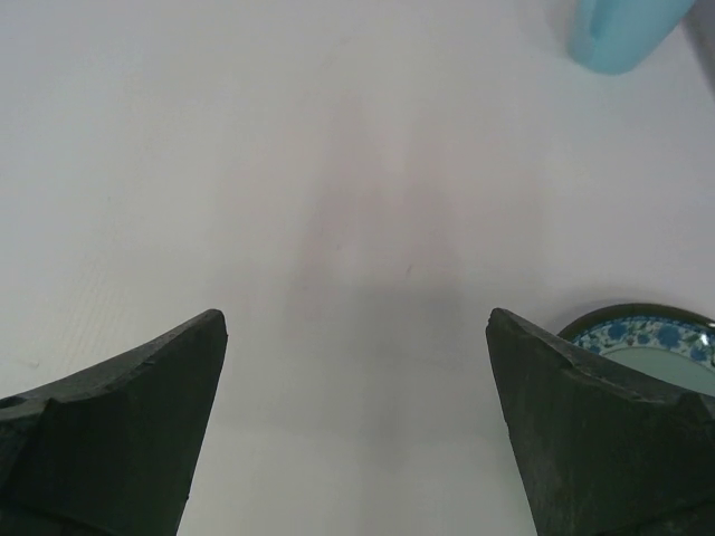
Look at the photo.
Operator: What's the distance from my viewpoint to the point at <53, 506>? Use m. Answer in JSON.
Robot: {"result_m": 0.066}
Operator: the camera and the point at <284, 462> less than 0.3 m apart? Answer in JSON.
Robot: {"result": true}
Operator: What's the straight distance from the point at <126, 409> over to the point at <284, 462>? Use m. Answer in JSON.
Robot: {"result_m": 0.149}
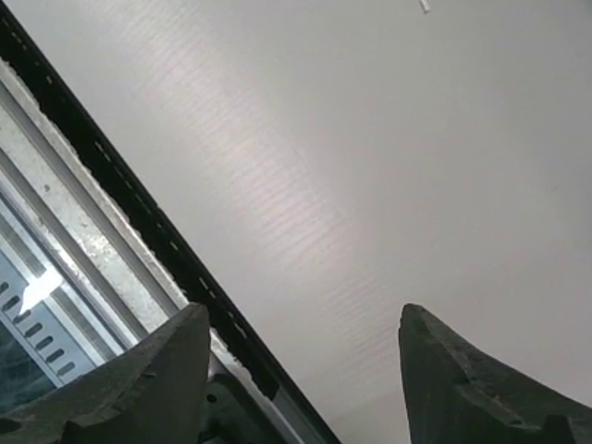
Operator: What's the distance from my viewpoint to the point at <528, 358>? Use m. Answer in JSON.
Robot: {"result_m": 0.303}
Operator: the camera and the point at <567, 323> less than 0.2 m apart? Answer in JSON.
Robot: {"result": false}
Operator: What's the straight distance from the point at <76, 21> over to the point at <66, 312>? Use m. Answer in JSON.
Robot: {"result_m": 0.177}
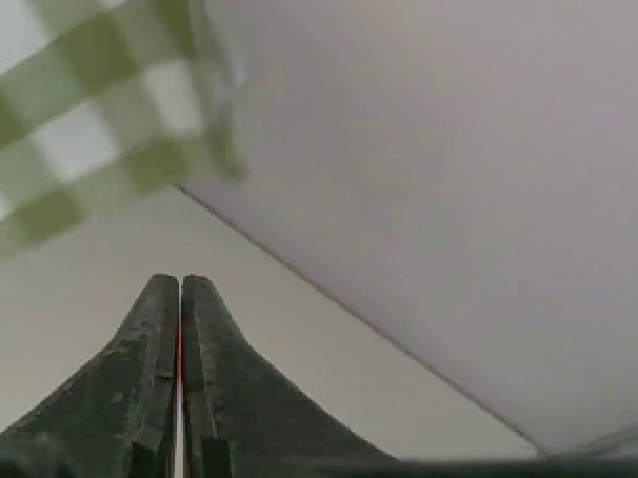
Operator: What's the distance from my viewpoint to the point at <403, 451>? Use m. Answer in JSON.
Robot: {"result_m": 0.751}
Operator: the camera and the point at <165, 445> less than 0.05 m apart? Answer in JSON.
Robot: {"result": false}
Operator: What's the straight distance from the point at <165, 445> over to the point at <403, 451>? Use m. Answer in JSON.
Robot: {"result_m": 0.698}
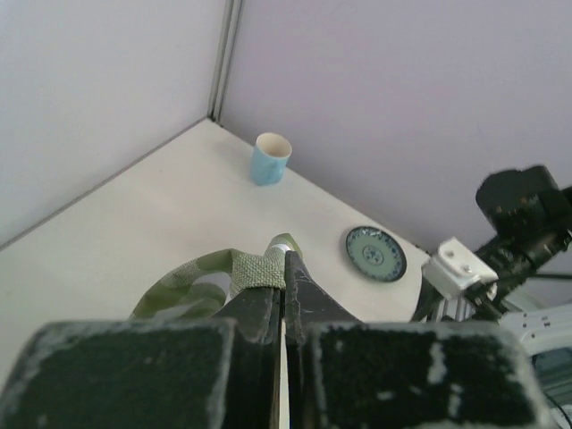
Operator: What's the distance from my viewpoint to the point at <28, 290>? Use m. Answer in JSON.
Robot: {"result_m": 0.533}
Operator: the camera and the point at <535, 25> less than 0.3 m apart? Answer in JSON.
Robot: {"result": false}
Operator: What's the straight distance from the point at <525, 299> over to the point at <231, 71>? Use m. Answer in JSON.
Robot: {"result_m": 0.927}
